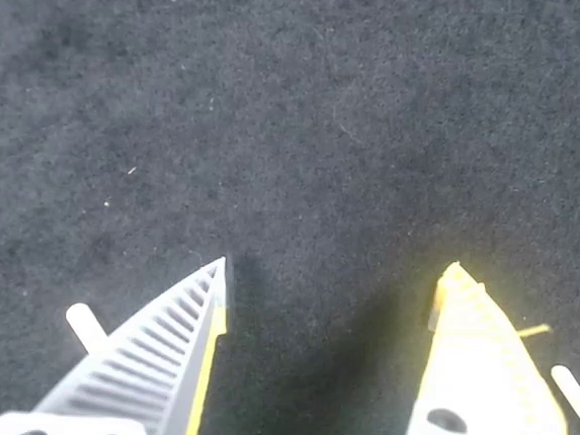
By my estimate, point 395,135 is 5.8 inches from the camera.
The actual distance between point 42,142 and point 154,249 is close to 1.7 inches.
From where the picture was taken, point 504,103 is about 6.0 inches away.
The depth at point 392,428 is 6.3 inches.
